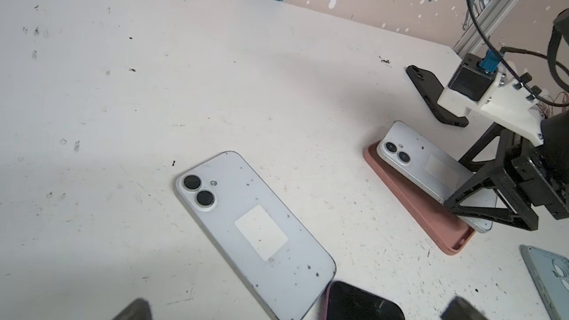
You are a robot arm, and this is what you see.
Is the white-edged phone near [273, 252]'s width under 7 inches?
yes
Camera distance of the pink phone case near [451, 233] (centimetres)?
The camera is 35 centimetres from the pink phone case near [451, 233].
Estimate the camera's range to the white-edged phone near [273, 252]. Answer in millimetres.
Depth: 245 millimetres.
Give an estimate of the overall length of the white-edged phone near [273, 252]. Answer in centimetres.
Roughly 14 centimetres.
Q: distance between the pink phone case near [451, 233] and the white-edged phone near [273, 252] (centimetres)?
My estimate is 22 centimetres.
